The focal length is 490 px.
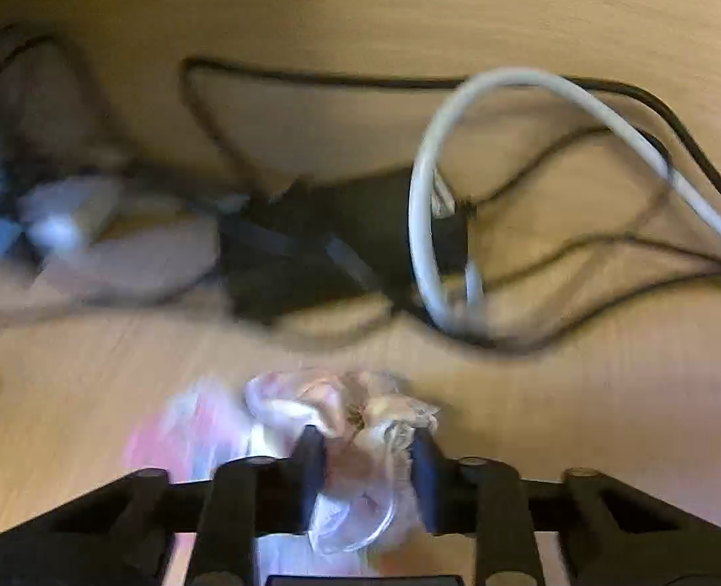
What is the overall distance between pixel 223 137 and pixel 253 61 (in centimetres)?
5.6

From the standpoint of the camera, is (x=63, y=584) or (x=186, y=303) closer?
(x=63, y=584)

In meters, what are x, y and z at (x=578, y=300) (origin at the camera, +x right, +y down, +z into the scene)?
(0.105, 0.003, 0.227)

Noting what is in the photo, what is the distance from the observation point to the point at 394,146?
0.807 feet

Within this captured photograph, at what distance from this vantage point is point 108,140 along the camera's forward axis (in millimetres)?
286

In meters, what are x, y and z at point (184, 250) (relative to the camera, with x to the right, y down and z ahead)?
(-0.097, -0.024, 0.267)

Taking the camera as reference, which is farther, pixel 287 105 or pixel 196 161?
pixel 196 161

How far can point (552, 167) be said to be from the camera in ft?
0.737

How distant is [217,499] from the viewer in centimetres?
7.7

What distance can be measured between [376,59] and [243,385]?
6.21 inches

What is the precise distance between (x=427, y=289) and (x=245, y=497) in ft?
0.365

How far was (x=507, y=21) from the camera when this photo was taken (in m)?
0.181

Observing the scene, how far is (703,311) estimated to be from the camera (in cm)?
21.7

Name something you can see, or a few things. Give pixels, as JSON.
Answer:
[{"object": "crumpled wrapper", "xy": [350, 403]}]

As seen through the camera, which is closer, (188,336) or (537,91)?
(537,91)

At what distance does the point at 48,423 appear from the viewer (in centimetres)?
20.3

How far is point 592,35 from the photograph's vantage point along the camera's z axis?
172 millimetres

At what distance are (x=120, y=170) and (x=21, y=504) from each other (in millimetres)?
207
